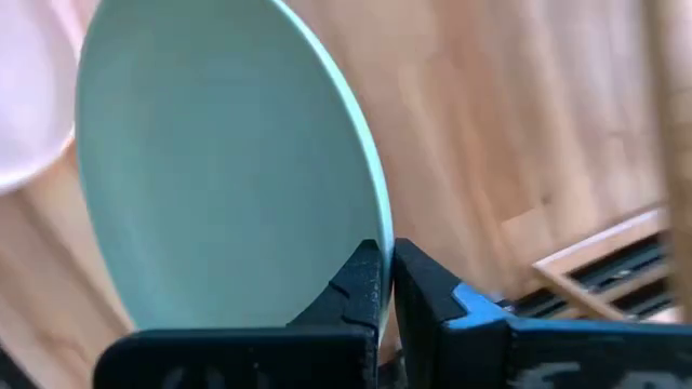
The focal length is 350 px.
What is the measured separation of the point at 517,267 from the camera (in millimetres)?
351

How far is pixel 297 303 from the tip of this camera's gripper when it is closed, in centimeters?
4.5

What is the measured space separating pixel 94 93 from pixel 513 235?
34.0 cm

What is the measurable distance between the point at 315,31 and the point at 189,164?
184 mm

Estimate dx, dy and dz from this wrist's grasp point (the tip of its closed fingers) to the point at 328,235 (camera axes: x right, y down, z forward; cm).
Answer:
(-1.9, -0.5, 1.1)

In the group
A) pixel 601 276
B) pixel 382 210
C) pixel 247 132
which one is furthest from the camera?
pixel 601 276

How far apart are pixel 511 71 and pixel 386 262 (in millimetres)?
279

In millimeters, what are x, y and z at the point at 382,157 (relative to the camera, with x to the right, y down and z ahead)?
(26, -34, 307)

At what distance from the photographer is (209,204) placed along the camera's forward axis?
139 mm

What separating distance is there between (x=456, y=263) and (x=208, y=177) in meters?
0.269

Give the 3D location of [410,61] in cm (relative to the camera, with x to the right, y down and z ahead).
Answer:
(4.8, -11.2, 29.0)

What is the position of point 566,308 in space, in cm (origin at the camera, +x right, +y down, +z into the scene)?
(21.4, 11.3, 34.9)

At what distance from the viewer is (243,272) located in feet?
0.466

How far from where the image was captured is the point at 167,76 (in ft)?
0.407

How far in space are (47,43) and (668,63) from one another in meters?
0.370

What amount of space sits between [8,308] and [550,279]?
0.483 meters

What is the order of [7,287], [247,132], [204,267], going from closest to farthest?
1. [247,132]
2. [204,267]
3. [7,287]

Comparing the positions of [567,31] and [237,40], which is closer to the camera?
[237,40]

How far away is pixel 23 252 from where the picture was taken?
0.285 meters

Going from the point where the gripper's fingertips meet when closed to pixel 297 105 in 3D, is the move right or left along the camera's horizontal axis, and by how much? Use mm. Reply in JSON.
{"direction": "left", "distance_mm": 27}

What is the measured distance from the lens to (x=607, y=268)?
1.157ft

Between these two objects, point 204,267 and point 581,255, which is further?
point 581,255

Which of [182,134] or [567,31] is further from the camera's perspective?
[567,31]

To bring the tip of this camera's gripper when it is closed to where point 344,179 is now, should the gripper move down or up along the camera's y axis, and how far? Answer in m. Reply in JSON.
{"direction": "up", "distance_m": 0.023}

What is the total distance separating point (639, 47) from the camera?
31.3 centimetres

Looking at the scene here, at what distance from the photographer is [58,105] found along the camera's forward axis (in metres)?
0.259

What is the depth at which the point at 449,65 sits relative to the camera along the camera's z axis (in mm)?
295
